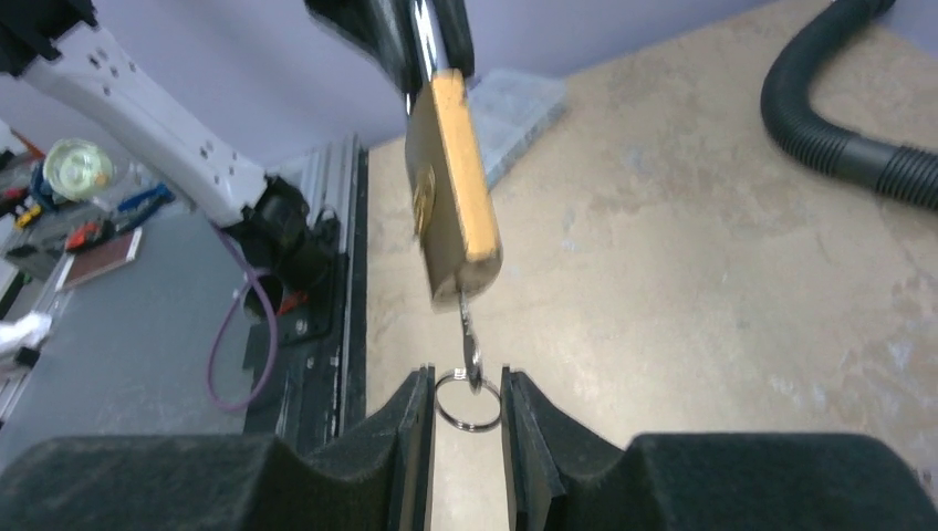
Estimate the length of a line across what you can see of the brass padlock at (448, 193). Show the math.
Physical span: about 5.9 cm
Edges: (423, 87), (472, 295)
Span in the image = sqrt((472 - 423)^2 + (295 - 87)^2) = 214 px
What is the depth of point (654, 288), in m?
0.48
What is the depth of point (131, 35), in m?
0.66
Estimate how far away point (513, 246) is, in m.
0.57
